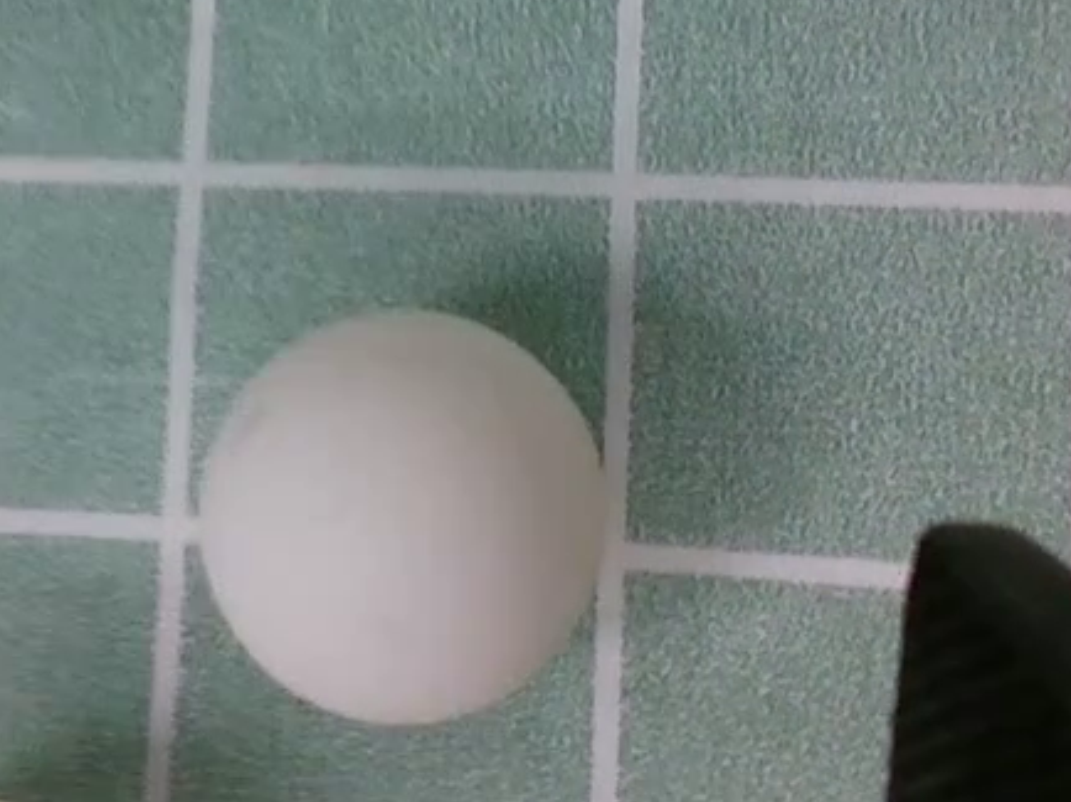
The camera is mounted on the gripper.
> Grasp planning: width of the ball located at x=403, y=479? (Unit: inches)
Probably around 1.5 in.
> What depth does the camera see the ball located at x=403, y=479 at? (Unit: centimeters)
20.6 cm from the camera.
